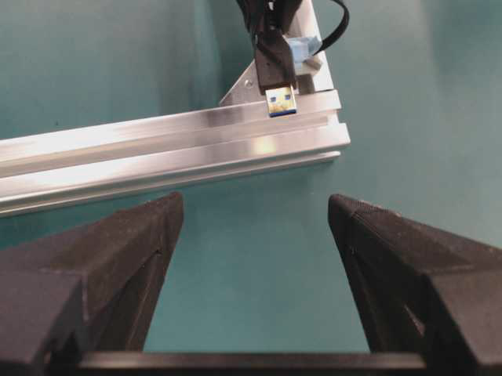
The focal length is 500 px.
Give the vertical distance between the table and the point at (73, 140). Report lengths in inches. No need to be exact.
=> 1 in
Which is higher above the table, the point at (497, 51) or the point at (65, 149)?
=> the point at (65, 149)
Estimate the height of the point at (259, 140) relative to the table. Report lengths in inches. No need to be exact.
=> 1 in
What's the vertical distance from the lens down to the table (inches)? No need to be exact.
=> 10 in
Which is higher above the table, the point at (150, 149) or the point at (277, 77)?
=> the point at (277, 77)
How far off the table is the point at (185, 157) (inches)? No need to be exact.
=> 1 in
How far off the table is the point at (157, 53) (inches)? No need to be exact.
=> 0 in
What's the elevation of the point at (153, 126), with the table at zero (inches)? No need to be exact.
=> 1 in
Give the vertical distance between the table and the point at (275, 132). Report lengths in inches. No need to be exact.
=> 1 in
